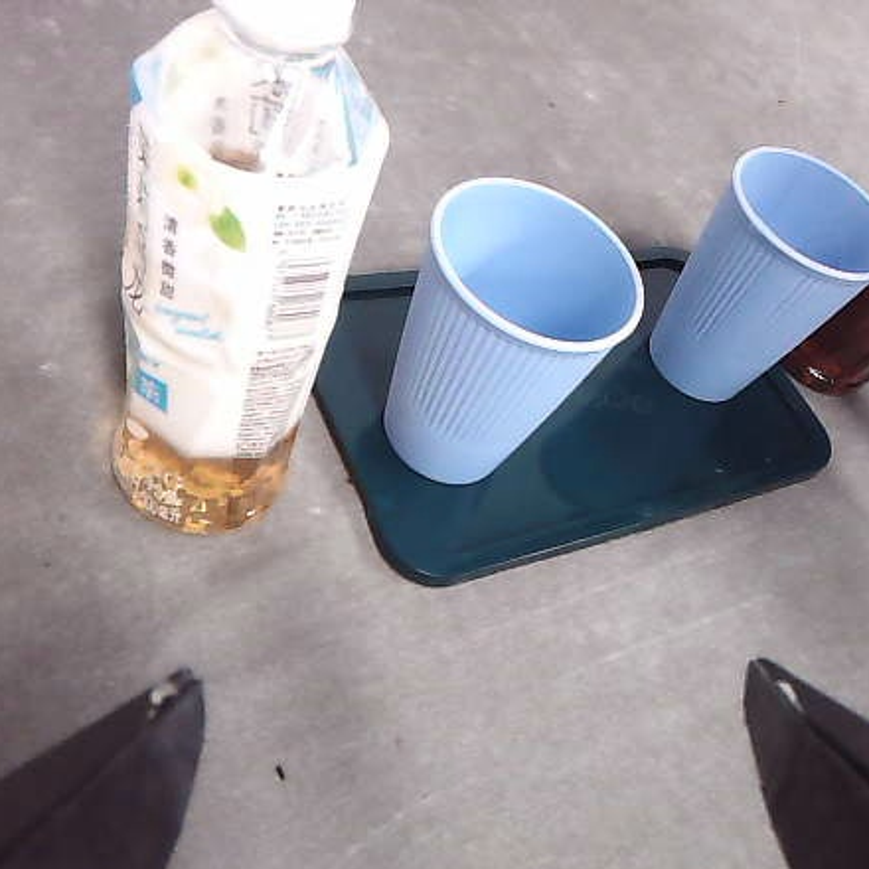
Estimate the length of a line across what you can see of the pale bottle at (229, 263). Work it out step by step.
Real span ≈ 6.3 cm
Edges: (121, 258), (346, 270)
Span in pixels = √((346 − 121)² + (270 − 258)²) = 225 px
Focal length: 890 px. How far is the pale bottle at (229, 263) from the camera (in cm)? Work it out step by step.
Depth = focal length × real span ÷ span in pixels = 890 × 6.3 ÷ 225 = 24.9 cm
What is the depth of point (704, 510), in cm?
43.6
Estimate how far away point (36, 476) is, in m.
0.332
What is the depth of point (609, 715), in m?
0.361
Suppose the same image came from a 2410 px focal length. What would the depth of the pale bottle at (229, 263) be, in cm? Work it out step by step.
Depth = focal length × real span ÷ span in pixels = 2410 × 6.3 ÷ 225 = 67.5 cm
